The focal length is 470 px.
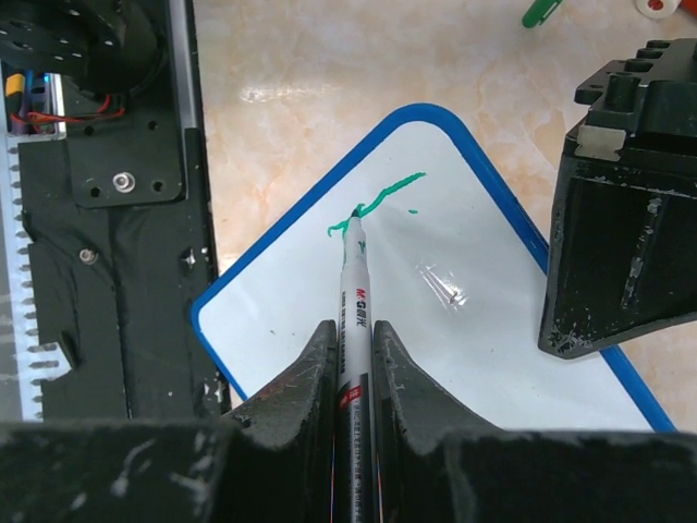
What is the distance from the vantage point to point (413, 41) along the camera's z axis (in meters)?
0.328

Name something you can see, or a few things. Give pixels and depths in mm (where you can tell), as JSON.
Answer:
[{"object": "board", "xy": [476, 338], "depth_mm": 195}, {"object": "cap", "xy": [539, 11]}, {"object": "white marker pen", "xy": [355, 286], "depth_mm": 146}]

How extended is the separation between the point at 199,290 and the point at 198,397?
0.236 ft

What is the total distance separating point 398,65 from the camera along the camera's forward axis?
328 millimetres

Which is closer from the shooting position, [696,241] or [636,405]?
[696,241]

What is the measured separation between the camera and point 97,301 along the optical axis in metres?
0.315

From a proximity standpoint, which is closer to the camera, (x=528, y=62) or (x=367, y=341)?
(x=367, y=341)

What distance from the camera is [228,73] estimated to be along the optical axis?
1.068ft

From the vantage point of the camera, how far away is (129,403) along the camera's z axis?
12.52 inches

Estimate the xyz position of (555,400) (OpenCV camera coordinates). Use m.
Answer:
(0.084, 0.056, 0.185)

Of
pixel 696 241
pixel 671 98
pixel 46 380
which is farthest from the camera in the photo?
pixel 46 380

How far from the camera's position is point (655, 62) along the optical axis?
0.108 m

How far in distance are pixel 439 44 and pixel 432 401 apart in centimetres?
30.8

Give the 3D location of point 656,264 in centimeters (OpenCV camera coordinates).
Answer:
(8.6, 0.1, 12.7)

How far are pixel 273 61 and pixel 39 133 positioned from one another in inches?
6.35

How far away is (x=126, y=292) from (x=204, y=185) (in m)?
0.087

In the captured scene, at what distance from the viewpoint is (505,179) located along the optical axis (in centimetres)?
32.7

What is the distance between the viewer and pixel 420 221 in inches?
7.43
